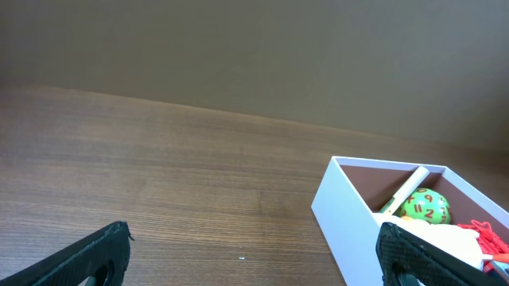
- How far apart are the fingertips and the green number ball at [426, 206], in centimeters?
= 34.1
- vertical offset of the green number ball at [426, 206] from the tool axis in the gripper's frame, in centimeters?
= down 15.5
